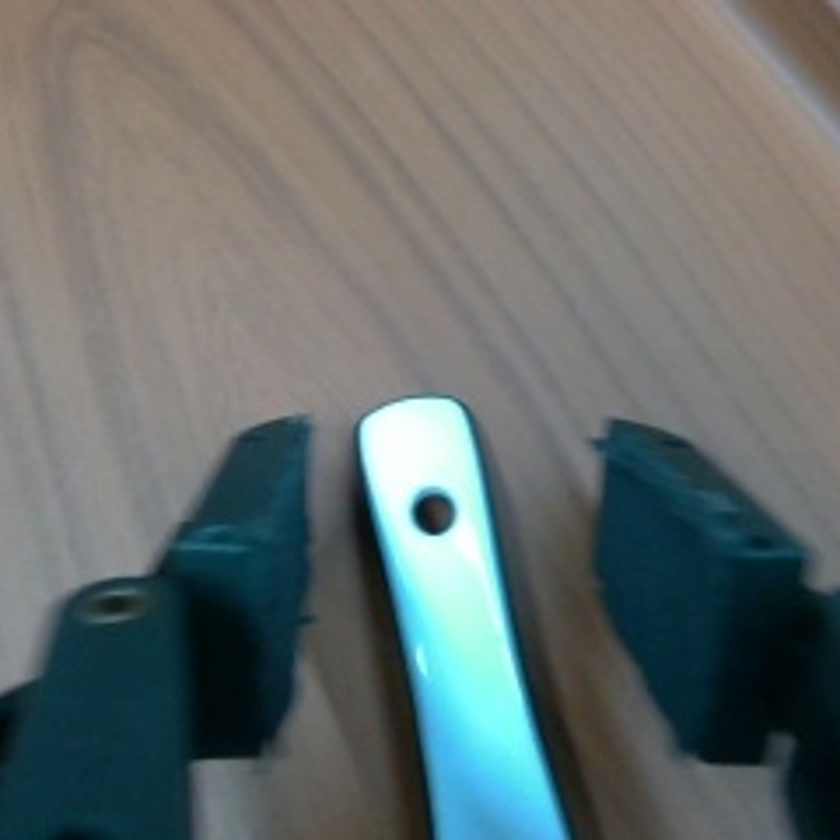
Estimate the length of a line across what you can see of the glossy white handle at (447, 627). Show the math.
True span: about 1.4 cm
Edges: (402, 637), (511, 613)
Span in the image = sqrt((511 - 402)^2 + (637 - 613)^2) = 112 px
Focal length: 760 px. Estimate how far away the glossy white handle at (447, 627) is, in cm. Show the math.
Distance from the camera = focal length * true span / span in the image = 760 * 1.4 / 112 = 9.5 cm
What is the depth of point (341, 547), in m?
0.11
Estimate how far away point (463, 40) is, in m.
0.14
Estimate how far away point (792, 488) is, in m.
0.11
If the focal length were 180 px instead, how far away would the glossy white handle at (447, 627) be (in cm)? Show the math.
Distance from the camera = focal length * true span / span in the image = 180 * 1.4 / 112 = 2.2 cm
